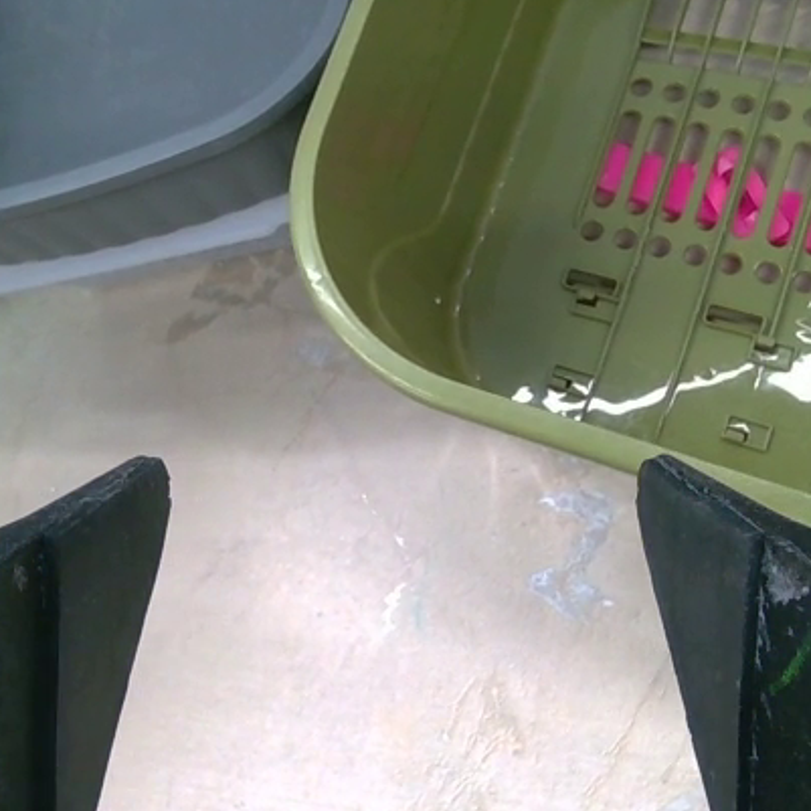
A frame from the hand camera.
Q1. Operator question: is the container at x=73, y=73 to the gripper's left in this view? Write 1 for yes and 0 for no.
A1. 1

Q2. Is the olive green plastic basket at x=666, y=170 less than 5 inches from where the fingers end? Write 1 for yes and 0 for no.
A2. 0

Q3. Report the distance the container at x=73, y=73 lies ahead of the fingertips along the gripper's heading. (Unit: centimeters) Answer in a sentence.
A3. The forward offset of the container at x=73, y=73 from the gripper's fingertips along the tool axis is 27.8 centimeters.

